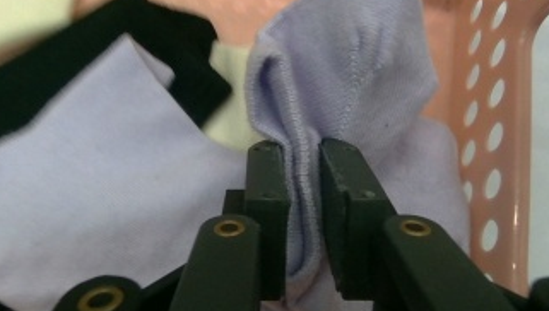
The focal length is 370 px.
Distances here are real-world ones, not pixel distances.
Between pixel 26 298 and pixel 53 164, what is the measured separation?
42 mm

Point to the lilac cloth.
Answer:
(342, 76)

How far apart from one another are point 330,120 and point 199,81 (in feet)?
0.18

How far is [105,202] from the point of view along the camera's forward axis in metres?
0.11

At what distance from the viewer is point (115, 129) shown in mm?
120

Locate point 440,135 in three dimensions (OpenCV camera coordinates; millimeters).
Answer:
(53, -6, 119)

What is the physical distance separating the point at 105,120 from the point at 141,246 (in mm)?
49

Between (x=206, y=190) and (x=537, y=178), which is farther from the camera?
(x=537, y=178)

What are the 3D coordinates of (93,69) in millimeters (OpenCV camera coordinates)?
(-60, -29, 122)

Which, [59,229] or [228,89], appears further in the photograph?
[228,89]

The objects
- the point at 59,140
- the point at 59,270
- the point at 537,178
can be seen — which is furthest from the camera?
the point at 537,178

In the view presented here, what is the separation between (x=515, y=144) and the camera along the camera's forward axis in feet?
0.34

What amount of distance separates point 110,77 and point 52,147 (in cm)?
2.9

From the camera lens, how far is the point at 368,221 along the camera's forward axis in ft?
0.24

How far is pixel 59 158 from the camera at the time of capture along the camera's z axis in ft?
0.38

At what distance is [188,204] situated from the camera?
0.09 meters

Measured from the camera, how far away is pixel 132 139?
4.72 inches

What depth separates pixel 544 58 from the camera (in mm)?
160
